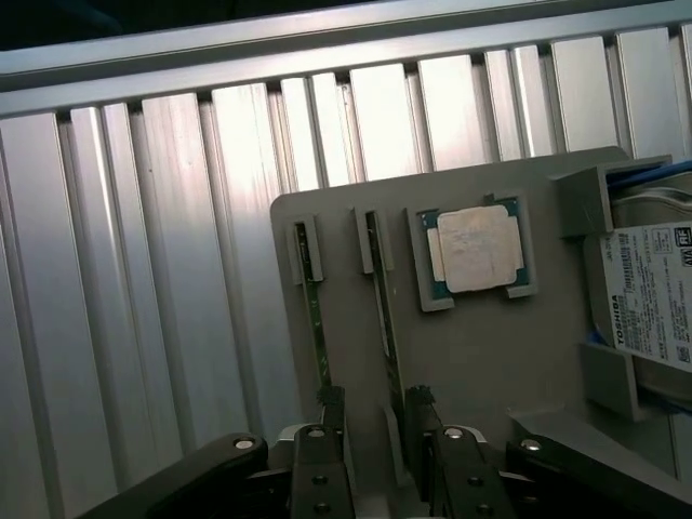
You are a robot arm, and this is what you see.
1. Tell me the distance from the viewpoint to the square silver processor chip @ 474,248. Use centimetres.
22.5 cm
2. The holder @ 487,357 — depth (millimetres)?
239 mm
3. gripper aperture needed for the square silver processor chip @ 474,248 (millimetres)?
49 mm
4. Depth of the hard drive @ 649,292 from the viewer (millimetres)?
188 mm
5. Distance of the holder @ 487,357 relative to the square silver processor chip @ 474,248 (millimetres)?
64 mm
